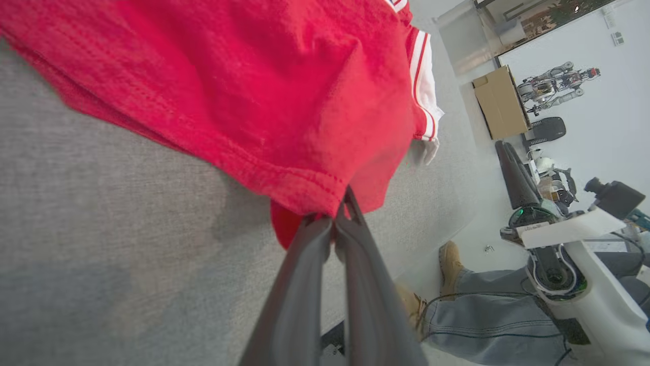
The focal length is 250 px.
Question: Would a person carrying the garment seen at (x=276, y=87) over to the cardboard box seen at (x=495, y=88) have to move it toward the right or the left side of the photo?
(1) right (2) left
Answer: (1) right

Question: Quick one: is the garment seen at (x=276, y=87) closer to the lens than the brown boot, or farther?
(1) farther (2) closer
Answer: (2) closer

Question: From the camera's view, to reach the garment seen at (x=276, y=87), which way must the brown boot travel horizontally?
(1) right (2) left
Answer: (2) left

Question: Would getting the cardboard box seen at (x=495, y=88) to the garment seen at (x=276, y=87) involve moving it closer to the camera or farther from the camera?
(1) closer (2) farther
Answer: (1) closer

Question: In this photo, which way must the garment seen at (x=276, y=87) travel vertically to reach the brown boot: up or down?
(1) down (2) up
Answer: (1) down

